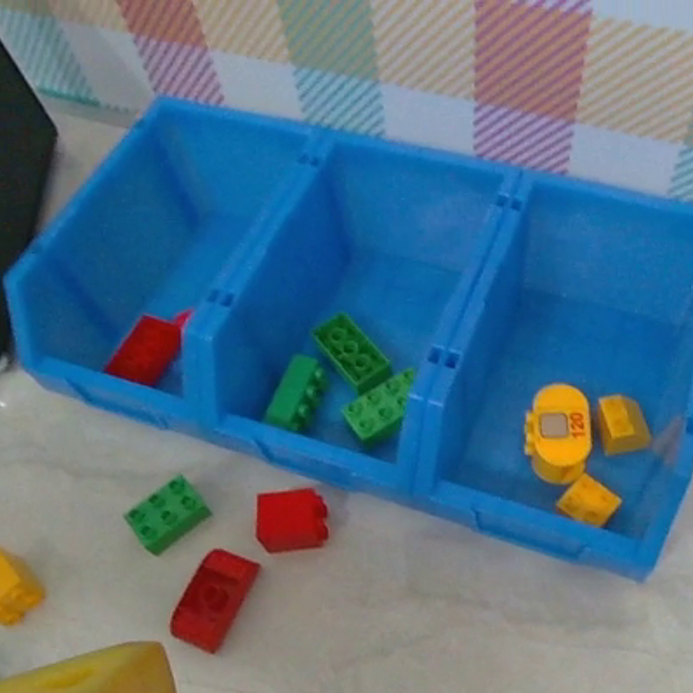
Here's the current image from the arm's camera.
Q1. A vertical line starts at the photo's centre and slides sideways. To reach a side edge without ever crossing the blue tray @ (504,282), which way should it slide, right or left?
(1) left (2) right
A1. 1

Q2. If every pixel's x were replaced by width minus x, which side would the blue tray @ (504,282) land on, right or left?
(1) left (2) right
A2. 1

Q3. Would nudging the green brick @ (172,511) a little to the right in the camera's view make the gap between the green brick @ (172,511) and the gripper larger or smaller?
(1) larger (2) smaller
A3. 2

